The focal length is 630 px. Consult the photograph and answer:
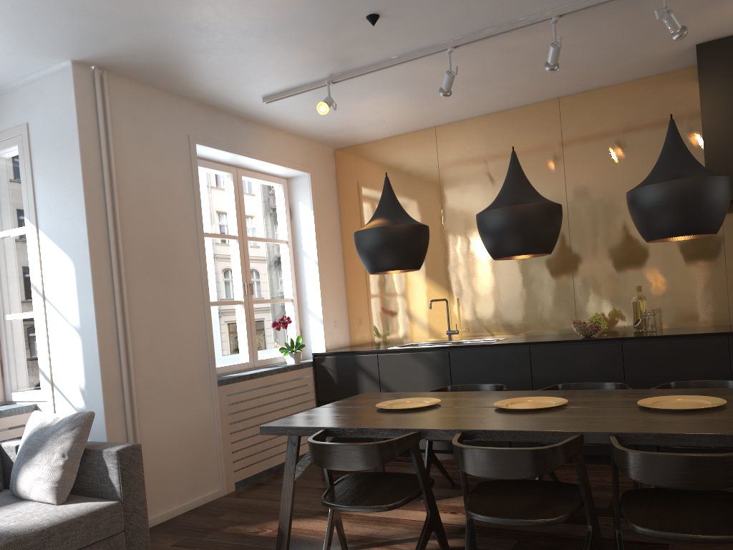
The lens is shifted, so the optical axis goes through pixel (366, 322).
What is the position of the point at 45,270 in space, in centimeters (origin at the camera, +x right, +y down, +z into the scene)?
(-196, -32, 386)

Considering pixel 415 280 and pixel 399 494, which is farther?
pixel 415 280

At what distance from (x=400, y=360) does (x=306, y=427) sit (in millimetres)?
2120

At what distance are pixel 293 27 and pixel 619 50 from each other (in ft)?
7.24

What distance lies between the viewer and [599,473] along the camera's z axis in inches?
166

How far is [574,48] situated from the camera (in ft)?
13.4

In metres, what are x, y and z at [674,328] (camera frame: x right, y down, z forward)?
(2.30, 0.04, 4.72)

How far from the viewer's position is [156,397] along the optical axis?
4013 mm

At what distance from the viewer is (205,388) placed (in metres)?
4.39

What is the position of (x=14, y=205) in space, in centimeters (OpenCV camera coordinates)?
(-2473, -820, 4449)

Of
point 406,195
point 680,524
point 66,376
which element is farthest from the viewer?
point 406,195

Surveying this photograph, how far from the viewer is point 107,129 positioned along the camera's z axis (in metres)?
3.82

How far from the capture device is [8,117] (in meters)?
3.95

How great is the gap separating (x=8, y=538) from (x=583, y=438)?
236 cm

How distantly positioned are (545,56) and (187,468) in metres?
3.62

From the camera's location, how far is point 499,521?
7.85 feet

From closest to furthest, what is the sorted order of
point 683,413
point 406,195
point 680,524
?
point 680,524 < point 683,413 < point 406,195

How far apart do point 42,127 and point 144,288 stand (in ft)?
3.64

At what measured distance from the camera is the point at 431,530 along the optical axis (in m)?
2.80

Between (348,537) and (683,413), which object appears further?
(348,537)

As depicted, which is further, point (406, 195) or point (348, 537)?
point (406, 195)

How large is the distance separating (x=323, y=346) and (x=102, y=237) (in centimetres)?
242

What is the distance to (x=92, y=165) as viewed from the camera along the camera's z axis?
371 centimetres
